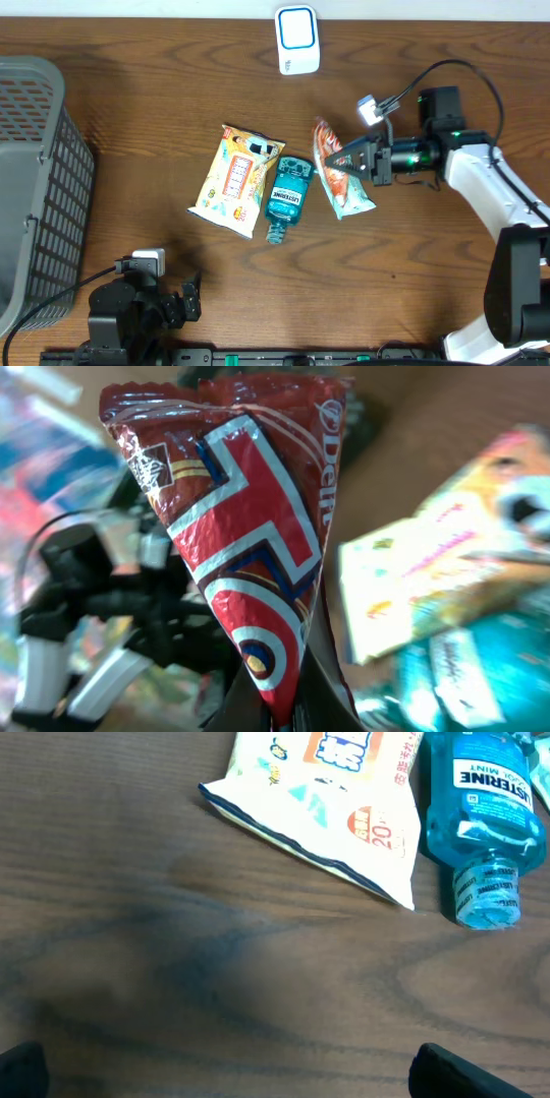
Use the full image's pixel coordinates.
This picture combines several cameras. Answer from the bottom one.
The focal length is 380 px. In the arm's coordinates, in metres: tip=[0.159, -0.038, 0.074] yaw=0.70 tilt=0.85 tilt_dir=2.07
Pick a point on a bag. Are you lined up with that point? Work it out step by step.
Bag: at (318, 787)
Going straight down, the gripper lands at: (182, 1070)
Error right in the image ≈ 0.063 m
Error up in the image ≈ 0.147 m
Image right, in the arm's axes = (cos(yaw), sin(yaw)) = (cos(0.70), sin(0.70)) = (0.765, 0.644)
Image up, in the arm's axes = (-sin(yaw), cos(yaw)) = (-0.644, 0.765)
Move = error right · image right + error up · image up = 0.063 · (0.765, 0.644) + 0.147 · (-0.644, 0.765) = (-0.046, 0.153) m
New position = tip + move = (0.159, -0.038) + (-0.046, 0.153) = (0.113, 0.115) m
Length of the move = √((-0.046)² + 0.153²) = 0.160 m
Lined up (within 0.02 m)? 0.160 ≥ 0.02, so no
